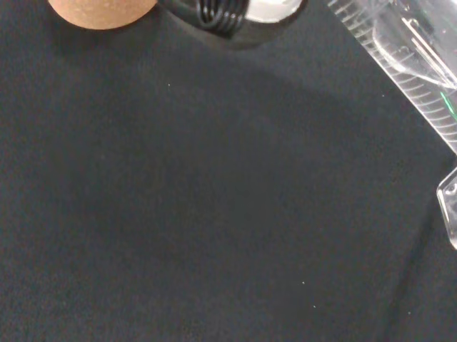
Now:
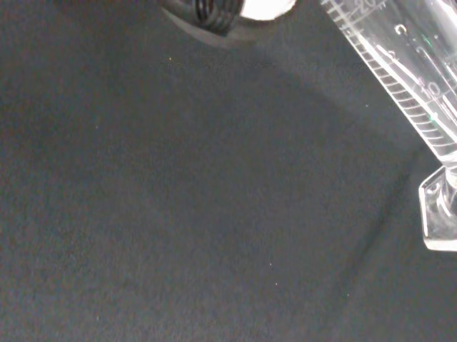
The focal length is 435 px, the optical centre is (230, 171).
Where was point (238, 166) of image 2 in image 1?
[251, 177]
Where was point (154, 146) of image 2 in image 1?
[161, 168]
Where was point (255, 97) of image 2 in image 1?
[259, 107]
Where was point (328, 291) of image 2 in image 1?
[384, 312]
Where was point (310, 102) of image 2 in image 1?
[318, 103]
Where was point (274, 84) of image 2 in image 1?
[277, 92]
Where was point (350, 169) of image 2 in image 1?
[380, 166]
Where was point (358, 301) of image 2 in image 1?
[426, 321]
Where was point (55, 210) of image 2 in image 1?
[66, 243]
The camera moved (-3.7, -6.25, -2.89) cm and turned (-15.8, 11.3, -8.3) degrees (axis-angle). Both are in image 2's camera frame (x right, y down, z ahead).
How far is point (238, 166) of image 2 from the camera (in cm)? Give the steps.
Match in image 1: (251, 177)
Lens distortion: small
Corrected for the turn = (251, 177) rotated by (15.8, -11.3, 8.3) degrees = (172, 51)
Shift in y = 51 - 166 = -115 px
Pixels from centre = 51 - 171 = -120 px
Depth = (focal length * move down - pixels from centre * move ahead) / shift = (435 * (-6.25) - (-120) * (-2.89)) / (-115) = (-2718.75 - 346.8) / (-115) = -3065.55 / (-115) = 26.7 cm
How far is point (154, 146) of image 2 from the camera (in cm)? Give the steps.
Match in image 1: (161, 168)
Lens distortion: small
Corrected for the turn = (161, 168) rotated by (15.8, -11.3, 8.3) degrees = (74, 23)
Shift in y = 23 - 146 = -123 px
Pixels from centre = 23 - 171 = -148 px
Depth = (focal length * move down - pixels from centre * move ahead) / shift = (435 * (-6.25) - (-148) * (-2.89)) / (-123) = (-2718.75 - 427.72) / (-123) = -3146.47 / (-123) = 25.6 cm
